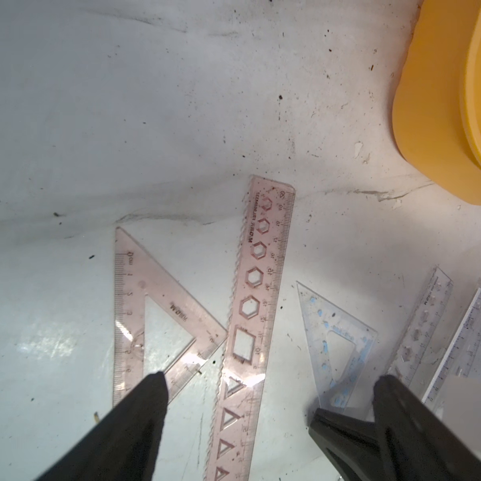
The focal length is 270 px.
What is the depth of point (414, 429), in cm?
7.6
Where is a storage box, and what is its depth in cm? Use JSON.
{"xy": [429, 124], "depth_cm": 17.0}
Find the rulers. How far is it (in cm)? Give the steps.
Location: (257, 292)
Endpoints: (228, 328), (272, 335)
Span in pixels = √((272 − 228)² + (335 − 328)²) = 45 px
True span ≈ 3.0 cm
Depth = focal length × true span / span in pixels = 270 × 3.0 / 45 = 18.0 cm
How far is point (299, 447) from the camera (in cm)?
19.7
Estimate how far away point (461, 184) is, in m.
0.197
